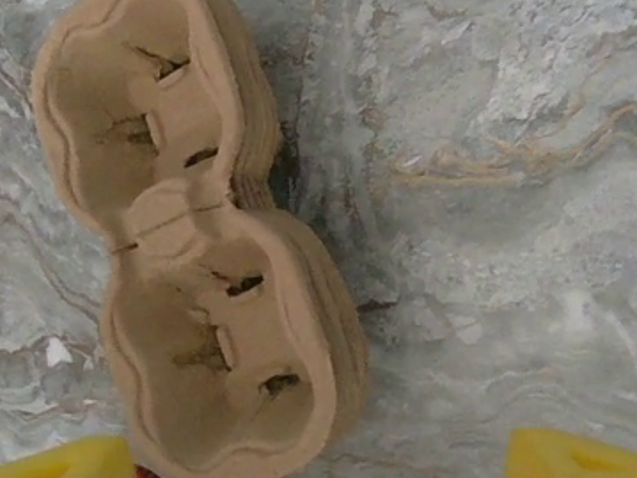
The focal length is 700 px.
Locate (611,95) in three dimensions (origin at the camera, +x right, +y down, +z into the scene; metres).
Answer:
(0.114, -0.056, 0.267)

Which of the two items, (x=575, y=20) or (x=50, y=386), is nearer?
(x=575, y=20)

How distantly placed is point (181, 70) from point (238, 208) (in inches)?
3.60

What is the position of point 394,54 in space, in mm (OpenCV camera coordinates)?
(34, -83, 308)

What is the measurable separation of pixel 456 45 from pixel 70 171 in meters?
0.18

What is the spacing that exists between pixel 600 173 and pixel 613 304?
0.169 ft

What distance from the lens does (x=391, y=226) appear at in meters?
0.32

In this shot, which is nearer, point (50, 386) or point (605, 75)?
point (605, 75)

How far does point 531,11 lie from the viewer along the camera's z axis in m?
0.28

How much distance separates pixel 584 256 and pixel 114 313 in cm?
19.9

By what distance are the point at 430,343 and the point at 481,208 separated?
0.06m

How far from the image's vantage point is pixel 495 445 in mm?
299

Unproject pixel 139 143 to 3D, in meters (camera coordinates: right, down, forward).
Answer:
(-0.087, -0.047, 0.335)

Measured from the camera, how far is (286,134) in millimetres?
337

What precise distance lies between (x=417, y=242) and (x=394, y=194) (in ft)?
0.08

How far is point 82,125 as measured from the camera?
0.32 m

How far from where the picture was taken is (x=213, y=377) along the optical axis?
1.055ft

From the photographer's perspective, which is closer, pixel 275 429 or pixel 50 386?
pixel 275 429

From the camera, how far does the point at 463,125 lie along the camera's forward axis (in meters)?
0.30

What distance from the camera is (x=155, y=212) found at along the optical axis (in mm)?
287

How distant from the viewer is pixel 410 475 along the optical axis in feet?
1.05
